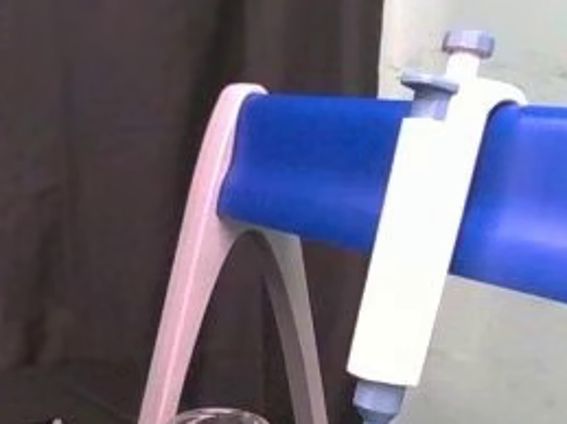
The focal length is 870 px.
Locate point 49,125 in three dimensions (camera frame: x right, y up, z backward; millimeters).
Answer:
(-212, 79, -771)

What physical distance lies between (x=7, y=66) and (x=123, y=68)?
0.108 meters

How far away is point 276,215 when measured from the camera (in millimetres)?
449

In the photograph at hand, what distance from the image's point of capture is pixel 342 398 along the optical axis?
3.052ft

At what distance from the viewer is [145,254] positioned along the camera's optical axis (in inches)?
33.12

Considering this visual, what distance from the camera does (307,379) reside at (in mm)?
555

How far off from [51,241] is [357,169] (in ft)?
1.526

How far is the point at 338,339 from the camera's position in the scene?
0.917 metres

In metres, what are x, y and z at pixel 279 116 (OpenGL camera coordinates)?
(-0.004, 0.049, -0.460)

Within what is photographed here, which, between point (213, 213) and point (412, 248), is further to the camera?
point (213, 213)

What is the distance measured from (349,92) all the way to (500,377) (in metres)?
0.312

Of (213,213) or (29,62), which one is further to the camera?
(29,62)

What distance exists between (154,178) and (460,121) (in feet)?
1.709

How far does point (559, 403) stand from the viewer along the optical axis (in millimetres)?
814

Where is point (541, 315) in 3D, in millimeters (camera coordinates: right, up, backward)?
(232, -97, -822)

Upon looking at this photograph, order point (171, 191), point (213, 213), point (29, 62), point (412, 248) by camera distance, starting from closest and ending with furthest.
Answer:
point (412, 248) → point (213, 213) → point (29, 62) → point (171, 191)

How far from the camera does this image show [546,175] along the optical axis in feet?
1.102

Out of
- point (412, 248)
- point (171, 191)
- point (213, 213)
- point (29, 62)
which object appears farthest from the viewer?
point (171, 191)

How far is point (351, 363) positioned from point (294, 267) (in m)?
0.184

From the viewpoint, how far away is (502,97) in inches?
13.95

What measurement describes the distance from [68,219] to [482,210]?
529 mm

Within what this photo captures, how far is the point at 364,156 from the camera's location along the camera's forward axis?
0.408 meters

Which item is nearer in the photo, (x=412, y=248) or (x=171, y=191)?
(x=412, y=248)
